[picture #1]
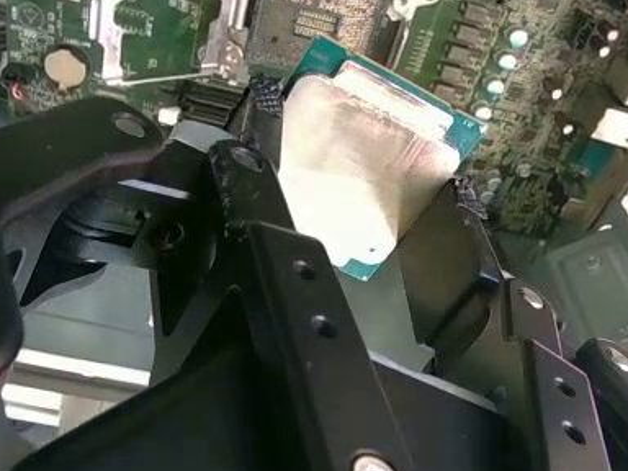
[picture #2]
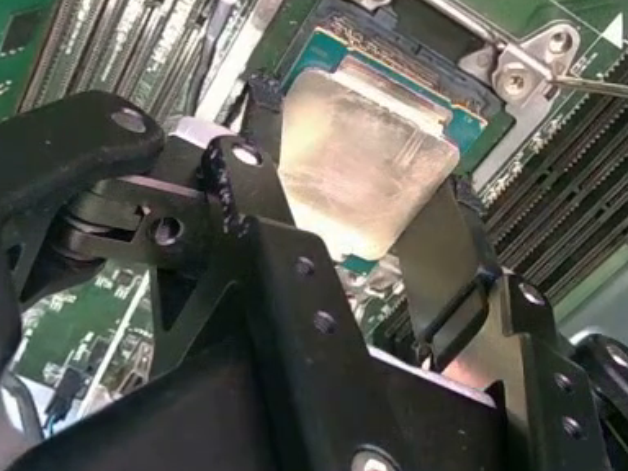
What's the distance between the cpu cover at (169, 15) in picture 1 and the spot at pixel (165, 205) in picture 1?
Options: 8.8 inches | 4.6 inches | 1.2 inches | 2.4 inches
8.8 inches
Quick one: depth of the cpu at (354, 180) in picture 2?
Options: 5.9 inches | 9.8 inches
5.9 inches
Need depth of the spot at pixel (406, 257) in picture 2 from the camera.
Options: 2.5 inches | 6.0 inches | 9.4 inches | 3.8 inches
6.0 inches
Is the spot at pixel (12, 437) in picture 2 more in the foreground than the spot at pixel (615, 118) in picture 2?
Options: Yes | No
Yes
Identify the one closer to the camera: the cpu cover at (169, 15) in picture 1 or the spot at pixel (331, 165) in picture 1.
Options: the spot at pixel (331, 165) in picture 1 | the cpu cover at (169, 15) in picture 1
the spot at pixel (331, 165) in picture 1
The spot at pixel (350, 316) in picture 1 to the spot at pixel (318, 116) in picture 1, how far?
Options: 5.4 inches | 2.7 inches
2.7 inches
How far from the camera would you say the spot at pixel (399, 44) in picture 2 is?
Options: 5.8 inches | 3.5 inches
5.8 inches
